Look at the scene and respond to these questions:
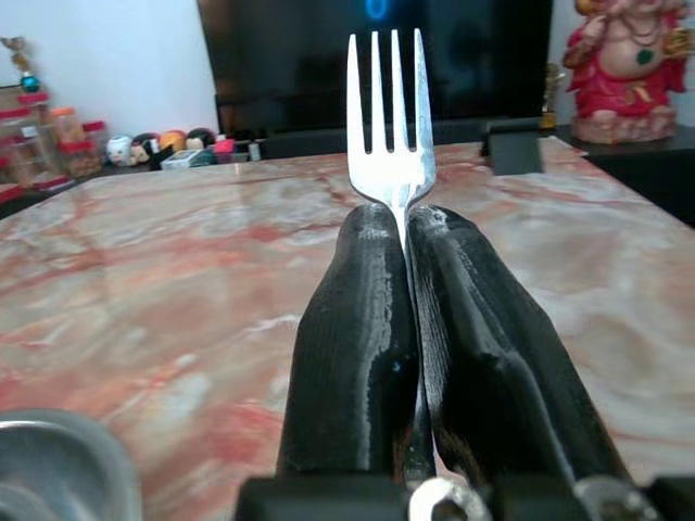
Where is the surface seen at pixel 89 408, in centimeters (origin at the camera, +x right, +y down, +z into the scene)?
(-15.2, 9.2, 25.8)

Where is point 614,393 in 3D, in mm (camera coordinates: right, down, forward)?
(141, 73, 227)

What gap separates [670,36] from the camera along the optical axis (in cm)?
116.0

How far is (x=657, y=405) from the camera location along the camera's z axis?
218 mm

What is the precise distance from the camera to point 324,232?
0.457 meters

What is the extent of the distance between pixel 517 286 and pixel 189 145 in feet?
5.479

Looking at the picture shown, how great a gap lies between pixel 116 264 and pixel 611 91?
1357 mm

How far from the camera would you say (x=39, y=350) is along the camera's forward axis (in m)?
0.320

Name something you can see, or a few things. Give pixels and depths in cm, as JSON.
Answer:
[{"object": "silver four-tined metal fork", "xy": [393, 172], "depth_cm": 11.4}]

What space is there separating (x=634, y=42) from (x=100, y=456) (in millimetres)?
1476

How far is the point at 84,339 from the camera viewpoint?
327 millimetres

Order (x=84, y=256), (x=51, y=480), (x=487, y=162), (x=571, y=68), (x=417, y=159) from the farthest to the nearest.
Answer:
(x=571, y=68), (x=487, y=162), (x=84, y=256), (x=51, y=480), (x=417, y=159)

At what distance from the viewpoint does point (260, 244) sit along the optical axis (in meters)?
0.451

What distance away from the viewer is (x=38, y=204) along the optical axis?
2.364 feet

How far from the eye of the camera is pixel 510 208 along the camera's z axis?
1.525 feet

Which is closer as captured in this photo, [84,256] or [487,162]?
[84,256]

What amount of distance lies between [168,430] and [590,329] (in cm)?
25.8

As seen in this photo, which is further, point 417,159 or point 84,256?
point 84,256
